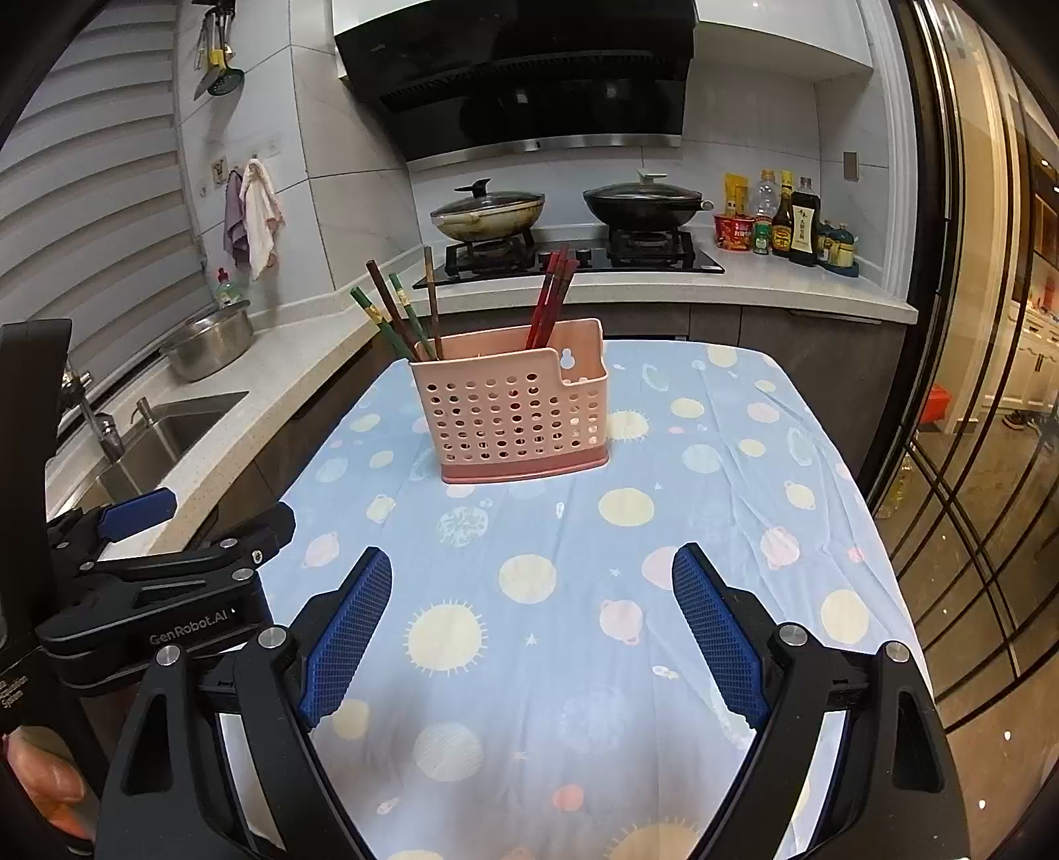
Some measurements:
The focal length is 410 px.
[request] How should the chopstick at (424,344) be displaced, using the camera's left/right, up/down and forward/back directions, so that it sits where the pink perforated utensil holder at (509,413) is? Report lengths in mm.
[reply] Right 83 mm, down 69 mm, back 13 mm.
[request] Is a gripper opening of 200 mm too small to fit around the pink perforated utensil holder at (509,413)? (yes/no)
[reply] No.
